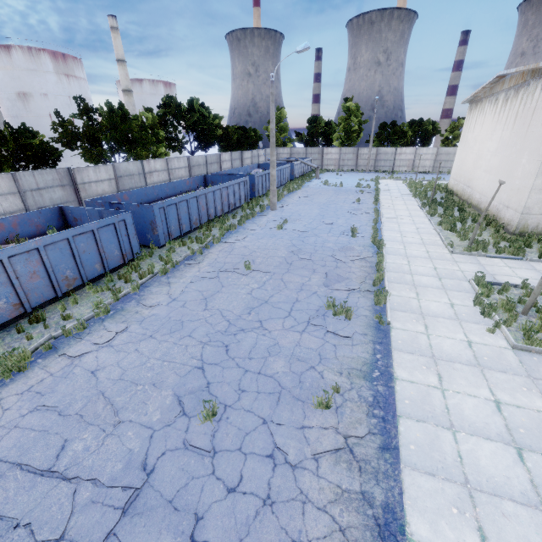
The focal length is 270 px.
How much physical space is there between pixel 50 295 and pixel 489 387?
12.9 metres

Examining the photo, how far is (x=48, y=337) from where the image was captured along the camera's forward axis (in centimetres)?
767

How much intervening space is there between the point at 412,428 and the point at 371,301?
15.0 feet

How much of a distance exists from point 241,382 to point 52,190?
16242mm

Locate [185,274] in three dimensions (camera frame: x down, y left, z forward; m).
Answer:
(0.16, 3.60, 11.36)

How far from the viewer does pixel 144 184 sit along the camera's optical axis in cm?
2134

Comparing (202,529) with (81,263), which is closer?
(202,529)

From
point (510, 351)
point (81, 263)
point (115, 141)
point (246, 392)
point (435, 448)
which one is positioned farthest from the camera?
point (115, 141)

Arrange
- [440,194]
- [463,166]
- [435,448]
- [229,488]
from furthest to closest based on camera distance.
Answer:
[440,194]
[463,166]
[435,448]
[229,488]

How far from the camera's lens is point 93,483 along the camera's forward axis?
446 centimetres

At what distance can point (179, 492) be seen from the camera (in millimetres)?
4328

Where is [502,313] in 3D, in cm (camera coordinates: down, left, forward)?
(136, -734, 859)

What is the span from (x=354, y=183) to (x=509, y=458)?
109 ft

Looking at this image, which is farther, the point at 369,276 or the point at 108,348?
the point at 369,276

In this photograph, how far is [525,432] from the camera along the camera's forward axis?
5.14m

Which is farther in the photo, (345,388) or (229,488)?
(345,388)

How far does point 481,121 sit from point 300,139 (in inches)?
1337

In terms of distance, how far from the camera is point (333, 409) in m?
5.60

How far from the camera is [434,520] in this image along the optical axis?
3.97 m

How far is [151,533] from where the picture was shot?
12.6ft

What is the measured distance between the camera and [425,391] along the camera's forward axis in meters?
5.99

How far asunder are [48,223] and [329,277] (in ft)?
43.1

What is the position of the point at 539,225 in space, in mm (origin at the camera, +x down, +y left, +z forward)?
(-2437, -14419, 14578)
